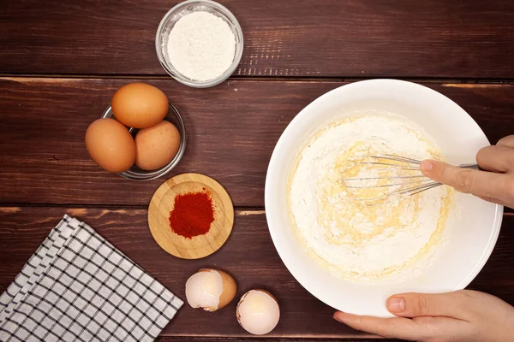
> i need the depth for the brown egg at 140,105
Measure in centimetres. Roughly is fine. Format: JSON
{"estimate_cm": 71}
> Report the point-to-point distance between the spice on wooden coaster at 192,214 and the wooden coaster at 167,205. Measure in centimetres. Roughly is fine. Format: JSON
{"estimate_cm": 3}
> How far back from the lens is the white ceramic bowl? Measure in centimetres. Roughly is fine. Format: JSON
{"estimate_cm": 72}
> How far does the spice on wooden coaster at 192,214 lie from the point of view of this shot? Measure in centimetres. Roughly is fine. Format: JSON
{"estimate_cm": 76}
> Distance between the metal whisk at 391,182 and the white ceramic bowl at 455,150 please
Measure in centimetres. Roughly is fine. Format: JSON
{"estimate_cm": 7}
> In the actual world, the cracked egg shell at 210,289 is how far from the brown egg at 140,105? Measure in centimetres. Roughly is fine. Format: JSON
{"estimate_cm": 21}
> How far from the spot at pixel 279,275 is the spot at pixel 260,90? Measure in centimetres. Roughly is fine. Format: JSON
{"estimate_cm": 21}
